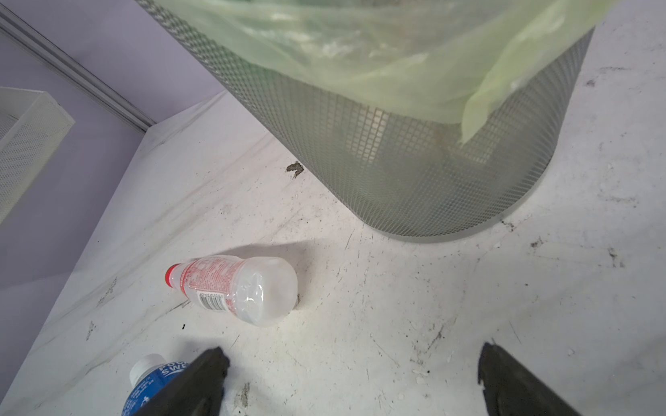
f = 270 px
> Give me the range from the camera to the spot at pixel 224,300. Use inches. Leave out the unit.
10.0
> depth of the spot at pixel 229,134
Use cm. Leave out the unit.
51.7
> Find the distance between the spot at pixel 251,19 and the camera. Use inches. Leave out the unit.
2.8
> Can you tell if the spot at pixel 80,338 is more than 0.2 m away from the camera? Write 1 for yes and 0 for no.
1
